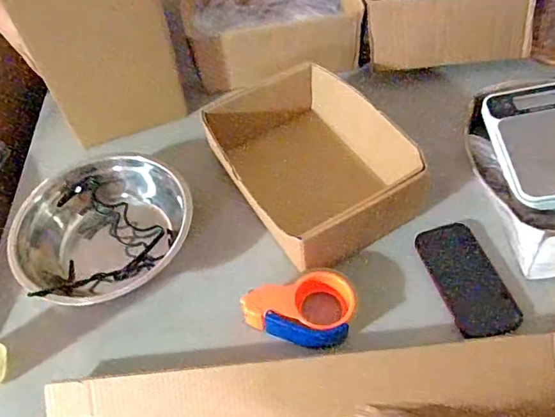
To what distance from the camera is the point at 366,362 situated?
59.4 cm

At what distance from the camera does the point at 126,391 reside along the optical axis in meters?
0.577

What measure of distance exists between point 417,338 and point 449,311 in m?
0.059

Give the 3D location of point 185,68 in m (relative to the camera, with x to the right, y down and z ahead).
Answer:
(-0.170, -0.259, 0.868)

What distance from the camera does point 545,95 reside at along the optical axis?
0.700 m

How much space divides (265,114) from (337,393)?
1.483ft

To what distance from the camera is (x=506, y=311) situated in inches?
23.72

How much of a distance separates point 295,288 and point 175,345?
0.695 ft

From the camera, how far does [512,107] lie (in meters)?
0.702

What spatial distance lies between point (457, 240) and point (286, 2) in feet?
2.183

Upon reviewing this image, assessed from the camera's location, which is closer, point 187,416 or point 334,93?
point 187,416

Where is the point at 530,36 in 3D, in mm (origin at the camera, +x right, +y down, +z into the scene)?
(480, -326, 893)

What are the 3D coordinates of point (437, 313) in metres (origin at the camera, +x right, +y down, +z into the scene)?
(0.211, 0.138, 0.622)

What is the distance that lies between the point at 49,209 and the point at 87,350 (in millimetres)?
216

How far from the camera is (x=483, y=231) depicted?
27.39 inches

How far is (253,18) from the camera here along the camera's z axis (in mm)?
1027

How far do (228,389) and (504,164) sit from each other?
47.8 cm

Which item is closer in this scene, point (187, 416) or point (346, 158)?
point (187, 416)

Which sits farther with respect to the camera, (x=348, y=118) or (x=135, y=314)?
(x=348, y=118)

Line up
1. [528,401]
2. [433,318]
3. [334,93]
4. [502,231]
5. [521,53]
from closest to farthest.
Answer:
[528,401]
[433,318]
[502,231]
[334,93]
[521,53]

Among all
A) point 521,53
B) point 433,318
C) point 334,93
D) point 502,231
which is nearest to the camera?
point 433,318

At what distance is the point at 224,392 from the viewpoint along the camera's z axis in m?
0.580

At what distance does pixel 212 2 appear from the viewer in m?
0.986
